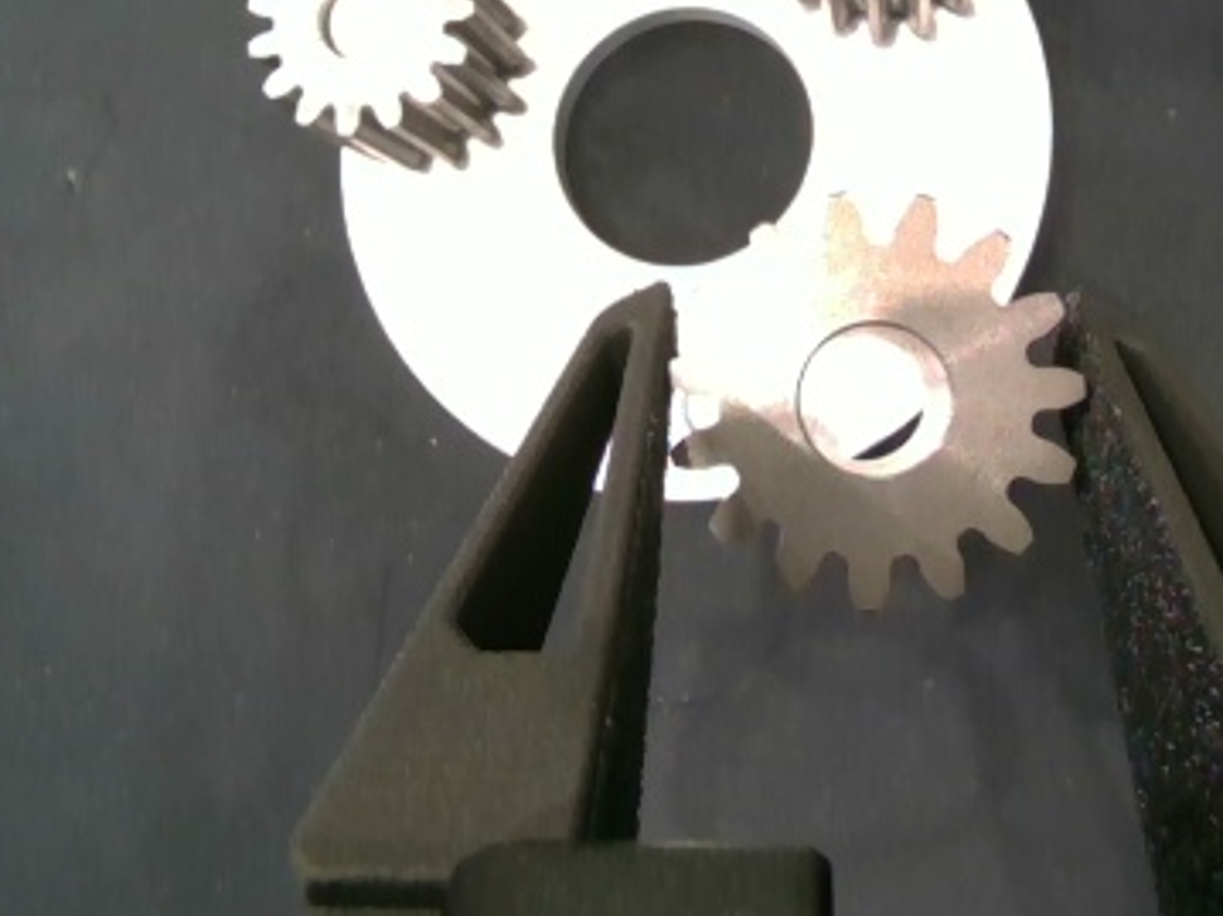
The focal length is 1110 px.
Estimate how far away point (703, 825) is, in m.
0.211
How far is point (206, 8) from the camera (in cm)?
23.9
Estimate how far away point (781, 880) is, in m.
0.061
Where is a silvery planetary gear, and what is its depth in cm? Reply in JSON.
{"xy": [860, 509], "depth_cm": 10.9}
